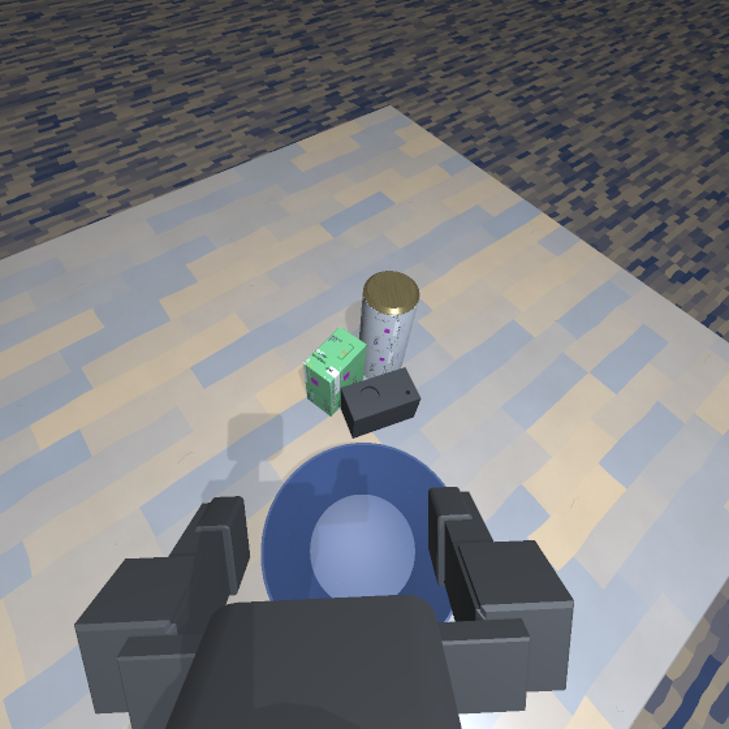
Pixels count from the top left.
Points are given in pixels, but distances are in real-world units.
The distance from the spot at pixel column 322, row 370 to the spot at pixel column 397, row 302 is 3.8 inches.
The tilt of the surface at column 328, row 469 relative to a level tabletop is 50°.
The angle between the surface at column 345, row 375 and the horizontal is 89°.
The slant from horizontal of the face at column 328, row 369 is 1°.
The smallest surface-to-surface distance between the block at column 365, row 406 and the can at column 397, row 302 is 0.5 inches.
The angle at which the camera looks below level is 59°.
